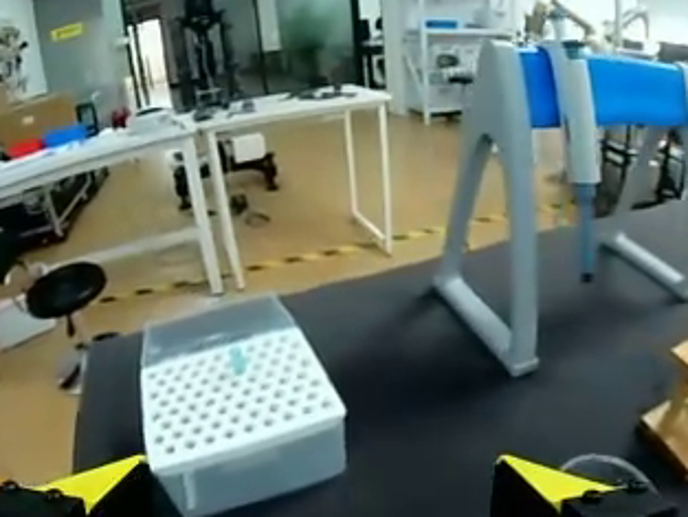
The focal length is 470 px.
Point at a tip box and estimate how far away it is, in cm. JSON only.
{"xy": [236, 405], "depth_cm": 30.1}
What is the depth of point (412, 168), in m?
3.242
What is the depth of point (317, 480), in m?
0.316
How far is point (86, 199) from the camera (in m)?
3.456
